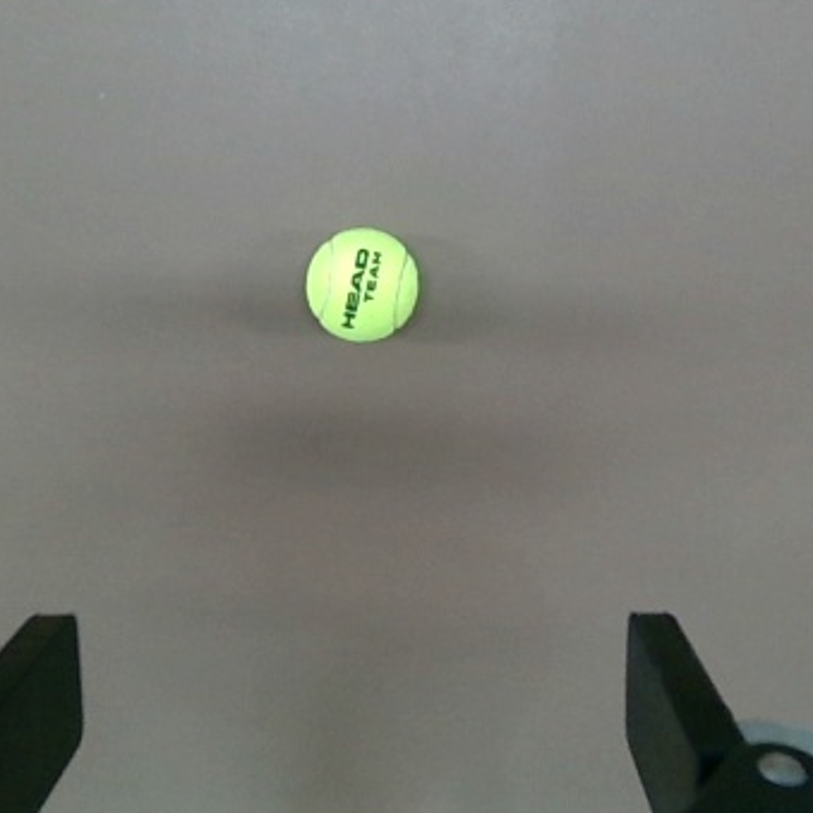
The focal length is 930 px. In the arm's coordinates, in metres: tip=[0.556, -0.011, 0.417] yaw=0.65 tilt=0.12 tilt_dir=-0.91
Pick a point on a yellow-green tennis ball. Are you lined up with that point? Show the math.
Yellow-green tennis ball: pixel (363, 276)
Spot straight below the gripper: (396, 251)
Offset right in the picture ≈ -0.018 m
Offset up in the picture ≈ -0.012 m
Picture right, in the arm's axes = (cos(yaw), sin(yaw)) = (cos(0.65), sin(0.65)) = (0.796, 0.605)
Picture up, in the arm's axes = (-sin(yaw), cos(yaw)) = (-0.605, 0.796)
Move = offset right × picture right + offset up × picture up = -0.018 × (0.796, 0.605) + (-0.012) × (-0.605, 0.796) = (-0.007, -0.020) m
Goal = tip + move = (0.556, -0.011) + (-0.007, -0.020) = (0.549, -0.031) m
Distance to move = √((-0.007)² + (-0.020)²) = 0.021 m
Lined up (within 0.02 m)? 0.021 ≥ 0.02, so no
